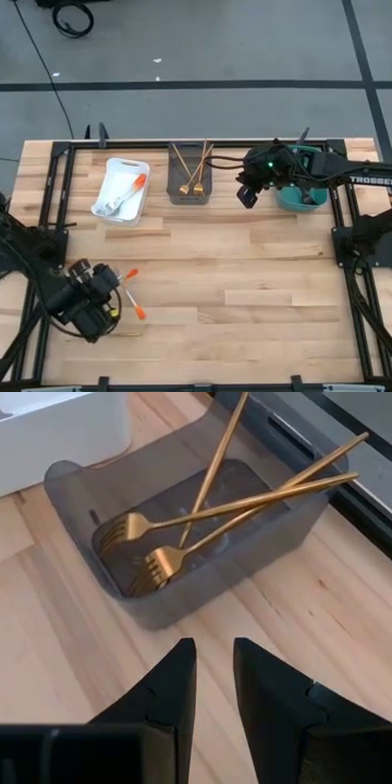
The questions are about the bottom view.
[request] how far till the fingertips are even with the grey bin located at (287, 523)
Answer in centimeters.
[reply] The grey bin located at (287, 523) is 15.6 centimeters ahead.
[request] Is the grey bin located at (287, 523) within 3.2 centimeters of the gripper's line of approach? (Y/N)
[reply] N
